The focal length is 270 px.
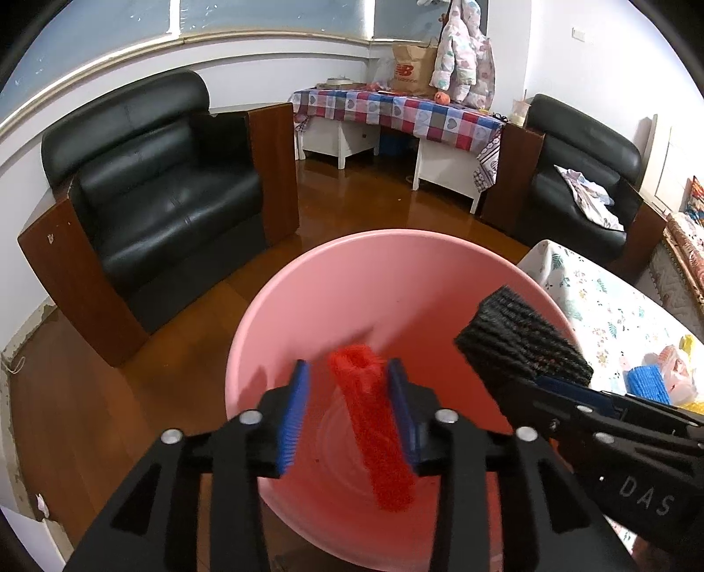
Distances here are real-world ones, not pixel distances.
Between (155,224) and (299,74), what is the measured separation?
1.472 meters

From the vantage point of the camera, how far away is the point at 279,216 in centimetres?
94.9

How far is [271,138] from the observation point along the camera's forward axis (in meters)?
0.725

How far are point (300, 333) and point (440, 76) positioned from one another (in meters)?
1.575

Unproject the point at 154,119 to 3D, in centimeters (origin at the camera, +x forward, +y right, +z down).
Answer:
(69.5, -79.4, -72.4)

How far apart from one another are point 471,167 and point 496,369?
1339 mm

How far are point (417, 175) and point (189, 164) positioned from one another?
1.156m

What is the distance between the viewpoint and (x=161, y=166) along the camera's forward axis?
31.03 inches

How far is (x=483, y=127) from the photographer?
94.6cm

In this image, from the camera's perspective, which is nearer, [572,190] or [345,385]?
[345,385]

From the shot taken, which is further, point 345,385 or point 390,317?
point 390,317

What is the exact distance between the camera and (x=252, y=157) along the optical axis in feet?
2.340

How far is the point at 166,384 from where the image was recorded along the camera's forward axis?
60.9 cm

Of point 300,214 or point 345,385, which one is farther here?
point 300,214

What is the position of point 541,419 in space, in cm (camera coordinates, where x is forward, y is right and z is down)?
(8.6, 8.1, 5.1)

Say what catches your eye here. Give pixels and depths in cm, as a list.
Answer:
- white table (396, 110): 113.7 cm

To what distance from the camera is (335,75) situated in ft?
4.936

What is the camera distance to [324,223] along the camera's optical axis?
3.833 ft
